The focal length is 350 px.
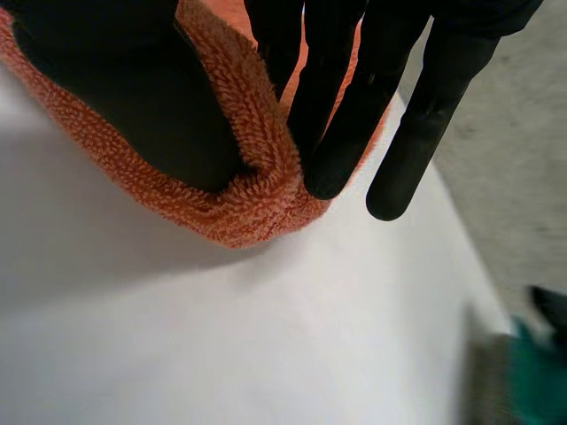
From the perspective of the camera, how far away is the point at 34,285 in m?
0.110

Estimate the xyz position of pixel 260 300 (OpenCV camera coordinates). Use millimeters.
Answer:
(-10, 46, 178)

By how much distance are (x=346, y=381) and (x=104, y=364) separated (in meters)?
0.141

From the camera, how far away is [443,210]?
1.813ft

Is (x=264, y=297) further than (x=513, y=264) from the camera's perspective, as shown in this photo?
No

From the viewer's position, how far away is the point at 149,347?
128mm

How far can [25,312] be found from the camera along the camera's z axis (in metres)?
0.105

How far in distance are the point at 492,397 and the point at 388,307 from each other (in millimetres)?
126

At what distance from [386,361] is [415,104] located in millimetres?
190

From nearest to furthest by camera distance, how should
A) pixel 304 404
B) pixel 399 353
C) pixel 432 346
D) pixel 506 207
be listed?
pixel 304 404
pixel 399 353
pixel 432 346
pixel 506 207

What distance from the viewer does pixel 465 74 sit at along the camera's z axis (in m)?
0.108

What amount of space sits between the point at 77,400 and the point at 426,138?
14.1 cm

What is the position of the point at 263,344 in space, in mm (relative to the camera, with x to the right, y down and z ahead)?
(-8, 65, 168)

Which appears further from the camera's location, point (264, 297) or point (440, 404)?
point (440, 404)

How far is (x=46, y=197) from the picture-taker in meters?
0.123

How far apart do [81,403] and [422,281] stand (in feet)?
1.048

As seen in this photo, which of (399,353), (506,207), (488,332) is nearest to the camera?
(399,353)

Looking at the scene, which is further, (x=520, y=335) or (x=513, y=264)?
(x=513, y=264)

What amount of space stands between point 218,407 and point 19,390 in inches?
2.75

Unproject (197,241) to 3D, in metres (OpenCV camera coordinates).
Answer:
(-0.039, 0.015, 0.163)

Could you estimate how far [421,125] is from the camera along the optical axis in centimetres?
12.1

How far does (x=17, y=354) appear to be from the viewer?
0.328 feet

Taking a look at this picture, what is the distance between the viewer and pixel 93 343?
115 millimetres
